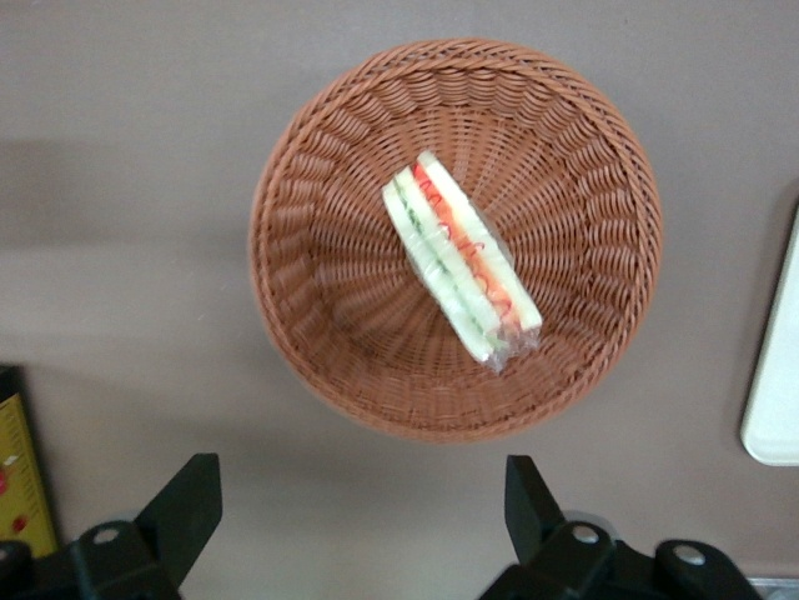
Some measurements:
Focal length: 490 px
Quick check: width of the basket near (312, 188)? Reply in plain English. Best guess: 288mm.
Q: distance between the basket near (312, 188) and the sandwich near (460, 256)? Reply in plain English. Close to 132mm.
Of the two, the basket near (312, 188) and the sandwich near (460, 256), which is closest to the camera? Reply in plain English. The nearer one is the sandwich.
